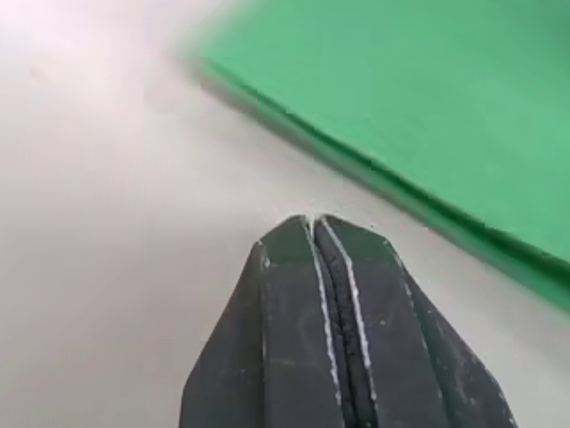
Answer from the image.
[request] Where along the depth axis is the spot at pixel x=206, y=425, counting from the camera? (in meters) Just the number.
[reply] 0.062
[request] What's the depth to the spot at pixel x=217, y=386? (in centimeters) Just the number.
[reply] 6.6
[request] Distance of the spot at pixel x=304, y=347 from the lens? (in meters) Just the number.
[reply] 0.066
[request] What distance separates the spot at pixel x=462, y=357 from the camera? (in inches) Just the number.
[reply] 2.7
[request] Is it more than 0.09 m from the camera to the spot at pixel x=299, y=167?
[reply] yep
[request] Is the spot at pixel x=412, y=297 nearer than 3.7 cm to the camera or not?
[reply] nope
